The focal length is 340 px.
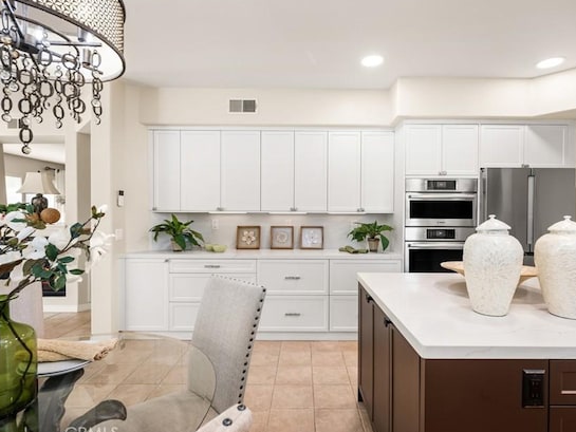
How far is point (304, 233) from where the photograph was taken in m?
4.36

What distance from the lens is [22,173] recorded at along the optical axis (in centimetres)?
778

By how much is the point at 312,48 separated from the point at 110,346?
2.66 meters

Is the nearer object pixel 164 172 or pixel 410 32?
pixel 410 32

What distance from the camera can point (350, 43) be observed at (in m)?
2.87

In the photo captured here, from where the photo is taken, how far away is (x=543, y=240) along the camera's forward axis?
1457 mm

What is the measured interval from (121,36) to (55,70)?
0.53 m

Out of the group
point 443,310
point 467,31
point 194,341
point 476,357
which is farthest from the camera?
point 467,31

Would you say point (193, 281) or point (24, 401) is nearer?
point (24, 401)

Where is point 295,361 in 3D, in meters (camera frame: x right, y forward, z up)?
(0.07, 3.25, -1.38)

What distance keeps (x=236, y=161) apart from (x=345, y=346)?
241 cm

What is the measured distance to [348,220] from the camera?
437 cm

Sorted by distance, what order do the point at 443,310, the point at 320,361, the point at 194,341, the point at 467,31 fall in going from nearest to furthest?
1. the point at 443,310
2. the point at 194,341
3. the point at 467,31
4. the point at 320,361

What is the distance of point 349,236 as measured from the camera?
4349 mm

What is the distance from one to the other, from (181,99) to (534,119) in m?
3.92

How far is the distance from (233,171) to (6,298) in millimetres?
3064

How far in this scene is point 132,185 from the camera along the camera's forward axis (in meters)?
4.05

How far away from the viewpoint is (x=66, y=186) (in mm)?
4753

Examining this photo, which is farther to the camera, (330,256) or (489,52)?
(330,256)

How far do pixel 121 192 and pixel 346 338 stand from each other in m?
2.95

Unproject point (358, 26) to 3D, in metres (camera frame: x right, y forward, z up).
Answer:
(0.54, 2.61, 1.45)

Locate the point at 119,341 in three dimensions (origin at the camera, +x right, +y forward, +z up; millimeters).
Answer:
(-955, 2012, -718)

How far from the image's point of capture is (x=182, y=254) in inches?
154
